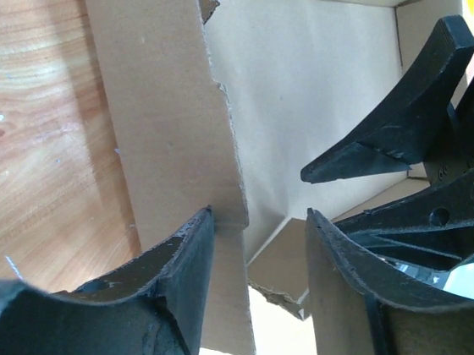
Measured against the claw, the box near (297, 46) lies right.
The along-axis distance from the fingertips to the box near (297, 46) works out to 16.6 cm.
